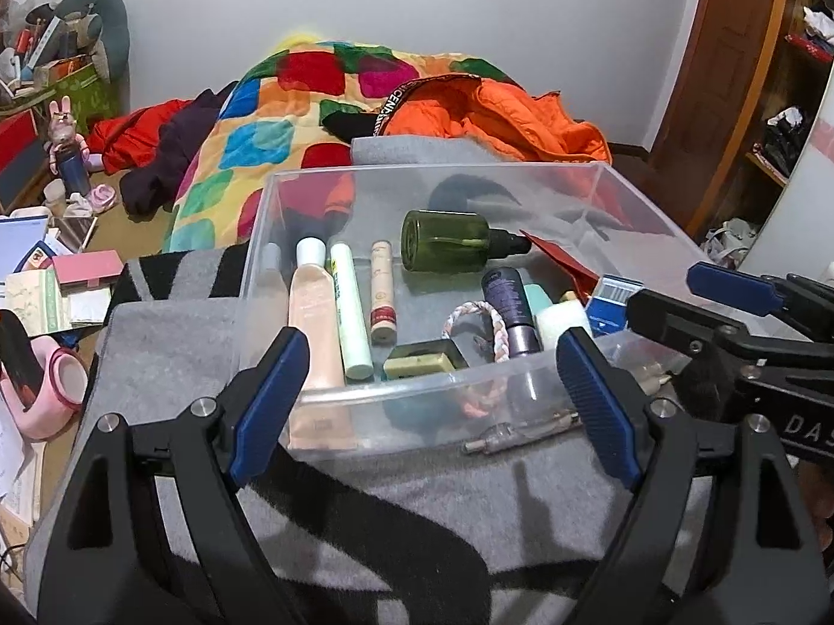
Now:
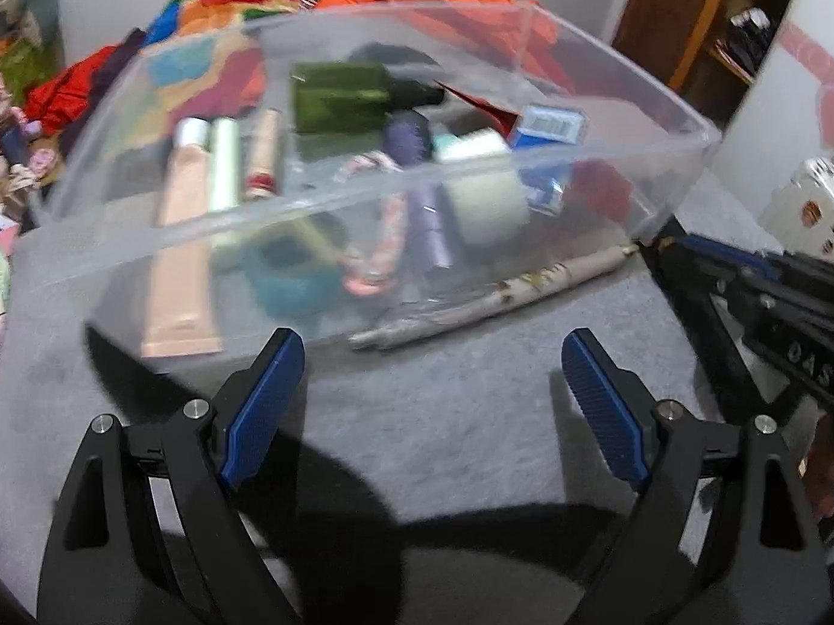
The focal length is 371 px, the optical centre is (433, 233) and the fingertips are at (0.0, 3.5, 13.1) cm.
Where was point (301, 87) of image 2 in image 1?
[416, 231]
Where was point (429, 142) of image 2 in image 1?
[523, 295]
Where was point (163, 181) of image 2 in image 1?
[289, 295]
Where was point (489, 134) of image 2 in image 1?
[572, 300]
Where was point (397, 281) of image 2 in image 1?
[500, 408]
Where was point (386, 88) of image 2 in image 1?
[485, 238]
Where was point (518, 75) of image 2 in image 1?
[585, 218]
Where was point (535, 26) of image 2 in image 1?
[602, 178]
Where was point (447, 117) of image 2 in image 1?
[528, 260]
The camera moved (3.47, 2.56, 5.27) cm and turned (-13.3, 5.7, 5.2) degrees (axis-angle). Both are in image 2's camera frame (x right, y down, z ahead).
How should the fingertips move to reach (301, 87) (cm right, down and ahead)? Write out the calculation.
Match in image 1: (416, 231)
Lens distortion: too large to triangulate
Estimated depth ≈ 17.4 cm
Right of the camera ≈ -6.9 cm
Down from the camera ≈ -7.6 cm
Offset = (right, down, depth) - fingertips = (-6.9, -7.6, 17.4) - (0.0, 3.5, 13.1) = (-6.9, -11.1, 4.3) cm
Between the fingers? no
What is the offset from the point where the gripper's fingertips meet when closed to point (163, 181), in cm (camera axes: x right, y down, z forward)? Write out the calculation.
Match in image 1: (289, 295)
Lens distortion: too large to triangulate
Estimated depth ≈ 16.4 cm
Right of the camera ≈ -15.0 cm
Down from the camera ≈ -2.9 cm
Offset = (right, down, depth) - fingertips = (-15.0, -2.9, 16.4) - (0.0, 3.5, 13.1) = (-15.0, -6.4, 3.3) cm
Between the fingers? no
